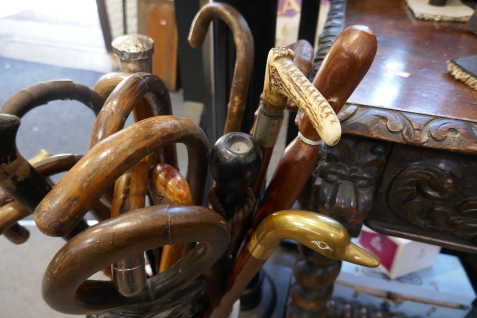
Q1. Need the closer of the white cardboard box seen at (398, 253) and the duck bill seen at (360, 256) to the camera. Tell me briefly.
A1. The duck bill, I think.

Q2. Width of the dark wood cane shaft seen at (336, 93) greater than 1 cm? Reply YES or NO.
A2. YES.

